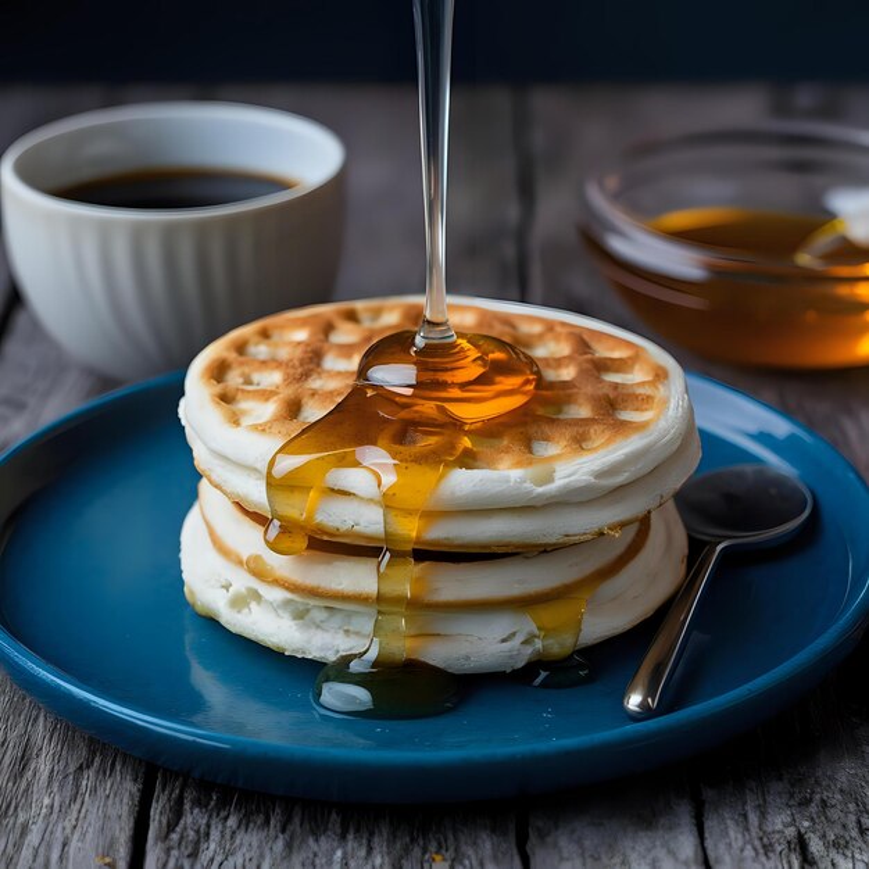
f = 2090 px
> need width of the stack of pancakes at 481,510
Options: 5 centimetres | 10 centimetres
10 centimetres
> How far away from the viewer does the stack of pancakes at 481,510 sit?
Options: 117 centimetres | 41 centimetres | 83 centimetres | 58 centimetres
41 centimetres
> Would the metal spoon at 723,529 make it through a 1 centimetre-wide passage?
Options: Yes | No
No
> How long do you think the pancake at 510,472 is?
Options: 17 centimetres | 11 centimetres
11 centimetres
